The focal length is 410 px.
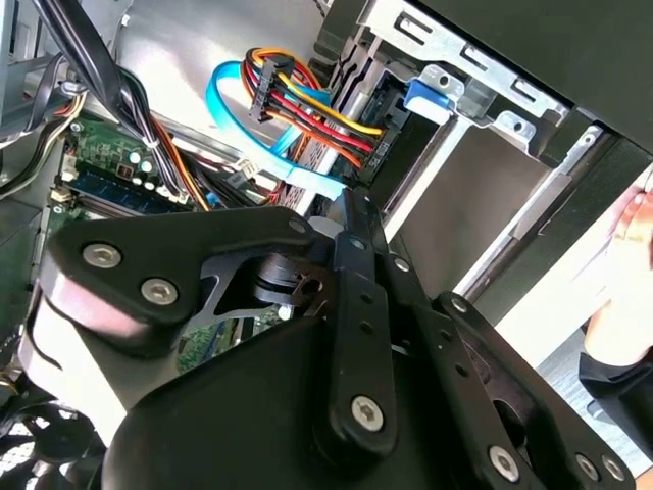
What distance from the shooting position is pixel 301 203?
0.592 ft

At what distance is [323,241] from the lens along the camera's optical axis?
4.69 inches

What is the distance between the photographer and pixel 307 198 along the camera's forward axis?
0.178m

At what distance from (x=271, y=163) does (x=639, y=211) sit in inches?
13.46

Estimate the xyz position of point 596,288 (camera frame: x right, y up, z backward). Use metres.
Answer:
(0.278, -0.047, -0.410)

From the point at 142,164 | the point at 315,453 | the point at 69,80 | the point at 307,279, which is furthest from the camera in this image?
the point at 142,164

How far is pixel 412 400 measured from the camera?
0.080 metres

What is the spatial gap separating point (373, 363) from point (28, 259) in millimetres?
372

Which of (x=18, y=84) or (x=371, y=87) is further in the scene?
(x=18, y=84)

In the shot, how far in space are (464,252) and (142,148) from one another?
9.24 inches

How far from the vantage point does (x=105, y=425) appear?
2.70 inches

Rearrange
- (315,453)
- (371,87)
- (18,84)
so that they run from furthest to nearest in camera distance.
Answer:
(18,84) > (371,87) > (315,453)

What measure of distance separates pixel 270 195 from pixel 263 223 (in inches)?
6.30

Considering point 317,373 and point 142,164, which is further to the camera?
point 142,164

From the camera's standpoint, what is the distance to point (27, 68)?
0.679ft

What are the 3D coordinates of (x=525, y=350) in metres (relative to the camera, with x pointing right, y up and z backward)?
(0.227, -0.122, -0.453)

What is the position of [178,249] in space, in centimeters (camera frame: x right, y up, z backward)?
(-3.1, -0.1, -8.4)

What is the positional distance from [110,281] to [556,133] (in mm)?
152

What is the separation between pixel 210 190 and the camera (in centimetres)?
25.9

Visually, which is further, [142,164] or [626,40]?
[142,164]

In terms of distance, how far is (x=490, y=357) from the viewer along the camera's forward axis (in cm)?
10.2

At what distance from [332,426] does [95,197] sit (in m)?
0.284

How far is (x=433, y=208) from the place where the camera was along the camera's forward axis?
27.7cm
